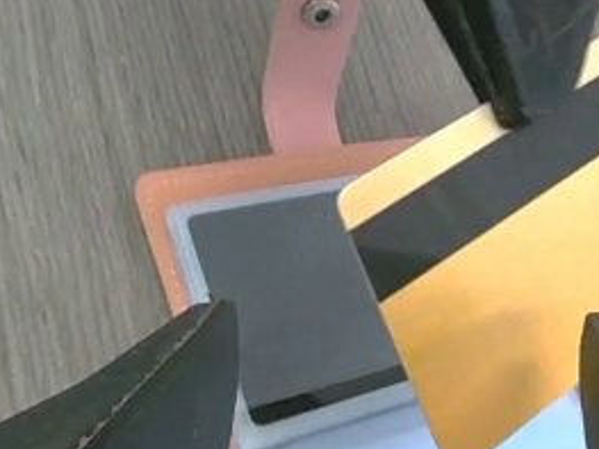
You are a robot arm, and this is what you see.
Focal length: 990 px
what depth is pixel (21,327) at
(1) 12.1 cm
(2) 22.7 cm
2

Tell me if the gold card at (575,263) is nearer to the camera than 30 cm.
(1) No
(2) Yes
2

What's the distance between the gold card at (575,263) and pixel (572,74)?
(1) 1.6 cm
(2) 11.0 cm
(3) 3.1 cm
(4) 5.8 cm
3

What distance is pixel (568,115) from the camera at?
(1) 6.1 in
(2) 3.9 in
1

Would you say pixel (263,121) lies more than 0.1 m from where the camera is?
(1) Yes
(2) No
1

